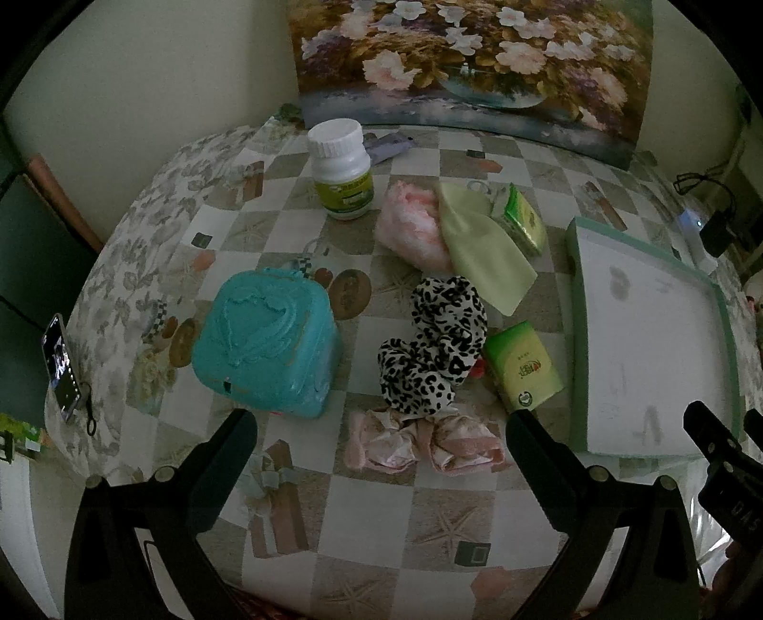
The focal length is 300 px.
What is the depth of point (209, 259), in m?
0.306
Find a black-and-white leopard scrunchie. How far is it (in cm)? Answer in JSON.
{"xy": [422, 371], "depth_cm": 17.9}
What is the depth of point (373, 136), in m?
0.387
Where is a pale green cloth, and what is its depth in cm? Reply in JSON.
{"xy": [483, 254], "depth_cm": 20.7}
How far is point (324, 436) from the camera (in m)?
0.222
